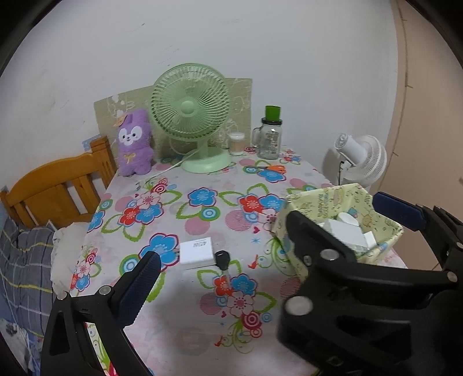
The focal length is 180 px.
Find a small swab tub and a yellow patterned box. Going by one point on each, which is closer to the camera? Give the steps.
Small swab tub: pixel (236, 144), depth ≈ 60.6 cm
Yellow patterned box: pixel (318, 200), depth ≈ 29.7 cm
Compare the depths: 29.7 < 60.6
Closer to the camera: yellow patterned box
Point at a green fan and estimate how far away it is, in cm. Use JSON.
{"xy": [191, 116], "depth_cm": 38.3}
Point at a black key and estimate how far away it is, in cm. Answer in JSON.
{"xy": [223, 257], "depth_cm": 29.4}
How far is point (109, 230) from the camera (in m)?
0.341
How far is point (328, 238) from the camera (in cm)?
7.0
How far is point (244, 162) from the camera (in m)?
0.580
